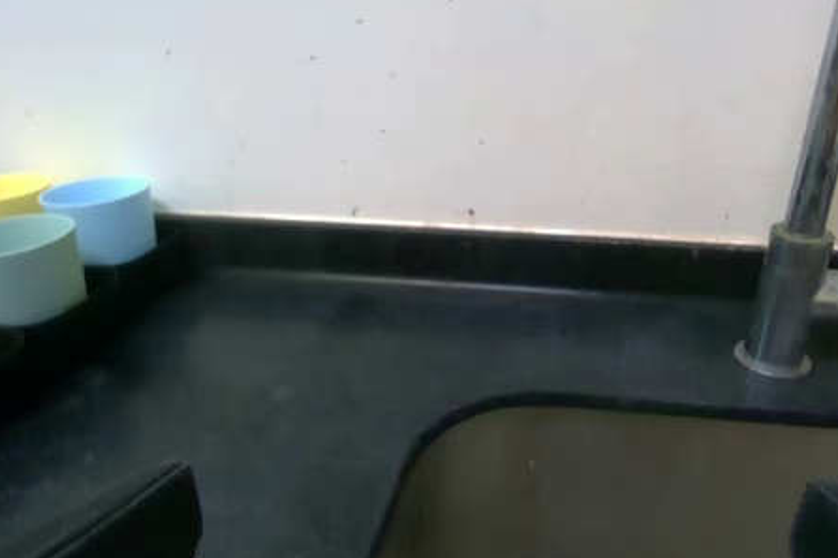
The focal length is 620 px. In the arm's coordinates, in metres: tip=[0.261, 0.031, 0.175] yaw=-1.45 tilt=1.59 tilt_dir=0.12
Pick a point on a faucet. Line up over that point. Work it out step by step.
Faucet: at (803, 294)
Spot straight below the gripper: below the image
Offset right in the image ≈ 0.175 m
Offset up in the image ≈ 0.258 m
Image right, in the arm's axes = (cos(yaw), sin(yaw)) = (cos(-1.45), sin(-1.45)) = (0.121, -0.993)
Image up, in the arm's axes = (-sin(yaw), cos(yaw)) = (0.993, 0.121)
Move = offset right × image right + offset up × image up = 0.175 × (0.121, -0.993) + 0.258 × (0.993, 0.121) = (0.277, -0.143) m
Goal = tip + move = (0.261, 0.031) + (0.277, -0.143) = (0.538, -0.112) m
Length of the move = √(0.277² + (-0.143)²) = 0.312 m
Lined up already (within 0.02 m)? 0.312 ≥ 0.02, so no
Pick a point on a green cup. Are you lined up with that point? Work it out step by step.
Green cup: at (10, 260)
Spot straight below the gripper: below the image
Offset right in the image ≈ -0.302 m
Offset up in the image ≈ 0.256 m
Image right, in the arm's axes = (cos(yaw), sin(yaw)) = (cos(-1.45), sin(-1.45)) = (0.121, -0.993)
Image up, in the arm's axes = (-sin(yaw), cos(yaw)) = (0.993, 0.121)
Move = offset right × image right + offset up × image up = -0.302 × (0.121, -0.993) + 0.256 × (0.993, 0.121) = (0.218, 0.331) m
Goal = tip + move = (0.261, 0.031) + (0.218, 0.331) = (0.479, 0.362) m
Length of the move = √(0.218² + 0.331²) = 0.396 m
Lined up (within 0.02 m)? 0.396 ≥ 0.02, so no
